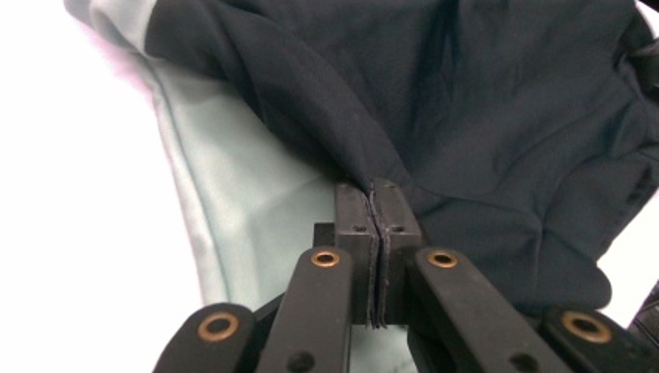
Q: Less than 7.2 inches from the camera: is that where the green panel seen at <235, 210> is?
A: yes
Q: Distance from the black fabric seen at <504, 101> to the green panel seen at <235, 210>?
A: 5.7 inches
Q: What depth would a depth sensor at the camera report for the black fabric seen at <504, 101>?
A: 6.6 inches
Q: how far away is the point at <558, 260> from the camera in this shot
A: 4.6 inches
Q: Depth estimate for the point at <263, 201>, please.
A: 3.9 inches
Q: What distance is the point at <429, 56> from the camera at?
A: 6.3 inches
